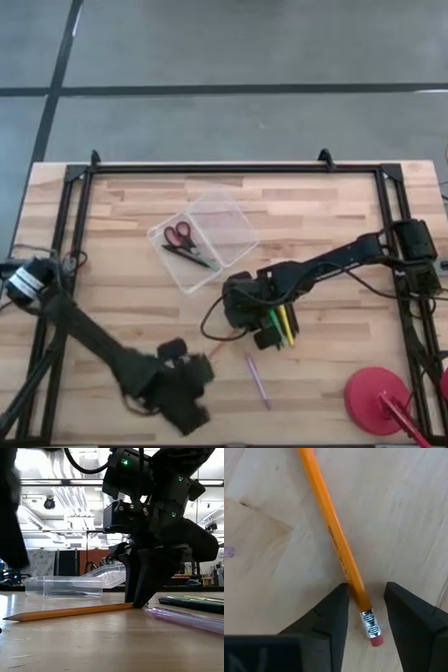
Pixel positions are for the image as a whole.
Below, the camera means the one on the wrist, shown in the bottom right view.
As viewed from the wrist camera, by how much is the orange pencil at (335,535) above or below the gripper's line? Report lengths in centimeters. 3.1 up
is the orange pencil at (335,535) on the gripper's right side
True or false? false
How far is it, along the gripper's heading, from the fingertips to the orange pencil at (335,535)? Report lengths in centimeters. Number only. 0.6
